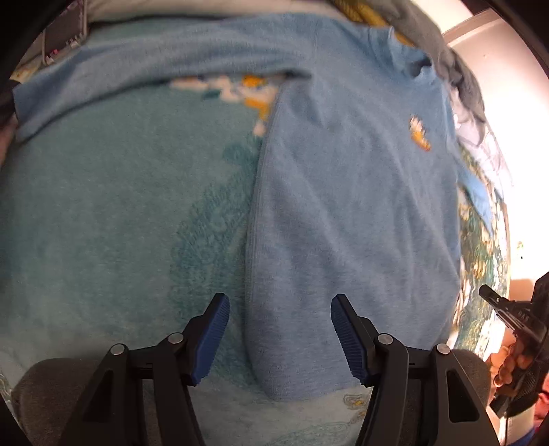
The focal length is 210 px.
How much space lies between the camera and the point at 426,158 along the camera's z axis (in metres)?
0.233

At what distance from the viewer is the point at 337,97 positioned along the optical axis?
0.186m

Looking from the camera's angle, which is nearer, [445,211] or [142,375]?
[142,375]

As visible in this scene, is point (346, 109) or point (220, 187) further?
point (346, 109)

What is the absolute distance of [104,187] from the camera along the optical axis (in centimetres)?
11.3

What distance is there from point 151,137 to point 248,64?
11.9cm

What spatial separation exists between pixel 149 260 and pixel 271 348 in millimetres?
107

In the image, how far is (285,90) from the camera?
0.166 m

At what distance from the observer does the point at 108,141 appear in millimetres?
114

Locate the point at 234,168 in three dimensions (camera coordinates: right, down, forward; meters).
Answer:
(-0.031, -0.053, 0.147)

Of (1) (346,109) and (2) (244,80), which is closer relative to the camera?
(2) (244,80)

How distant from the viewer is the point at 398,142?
0.694 ft

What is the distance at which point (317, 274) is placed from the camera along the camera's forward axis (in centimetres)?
15.9

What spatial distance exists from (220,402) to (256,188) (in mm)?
170

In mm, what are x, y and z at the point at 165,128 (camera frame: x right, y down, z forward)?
(-87, -87, 131)

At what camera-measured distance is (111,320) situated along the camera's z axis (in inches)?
4.21

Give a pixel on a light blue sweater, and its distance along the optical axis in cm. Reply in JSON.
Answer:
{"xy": [350, 213], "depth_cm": 17.5}

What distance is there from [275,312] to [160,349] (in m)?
0.094
